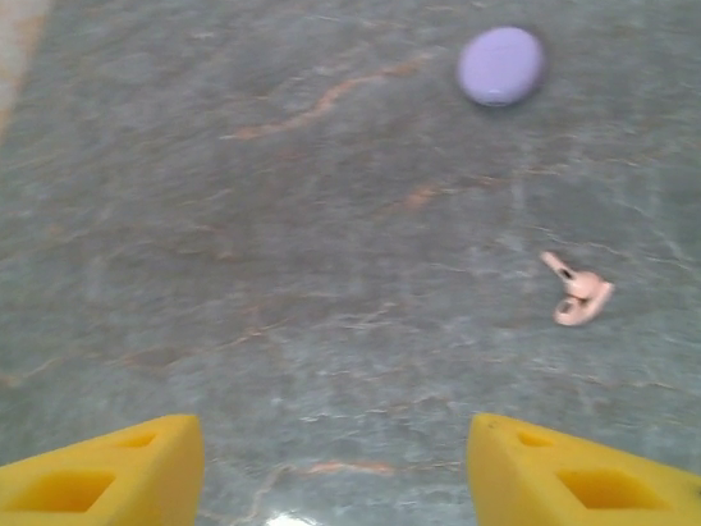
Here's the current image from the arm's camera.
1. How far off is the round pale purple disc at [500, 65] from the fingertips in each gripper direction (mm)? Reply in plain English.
101 millimetres to the right, 40 millimetres up and 250 millimetres forward.
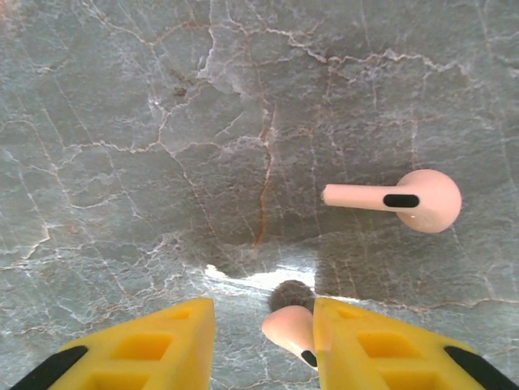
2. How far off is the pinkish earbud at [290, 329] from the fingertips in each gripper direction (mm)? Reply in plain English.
8 millimetres to the right, 9 millimetres down and 2 millimetres forward.
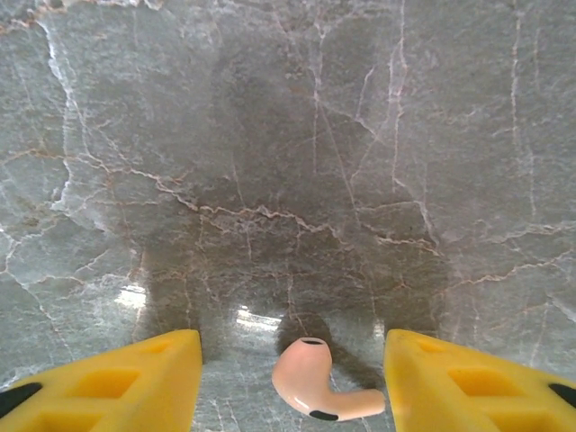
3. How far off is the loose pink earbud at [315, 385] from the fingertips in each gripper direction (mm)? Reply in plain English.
5 millimetres to the right, 3 millimetres down and 10 millimetres back.
